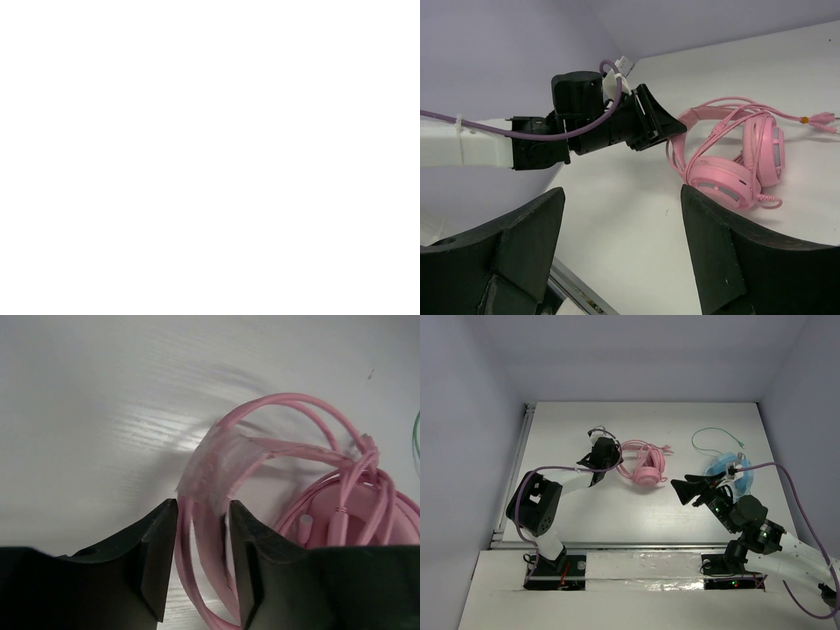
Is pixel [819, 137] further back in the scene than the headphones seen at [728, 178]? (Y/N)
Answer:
Y
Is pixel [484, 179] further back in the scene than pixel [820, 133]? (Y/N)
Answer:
Y
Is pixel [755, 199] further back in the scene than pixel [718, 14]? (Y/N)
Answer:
N
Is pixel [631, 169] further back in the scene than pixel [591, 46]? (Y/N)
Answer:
N
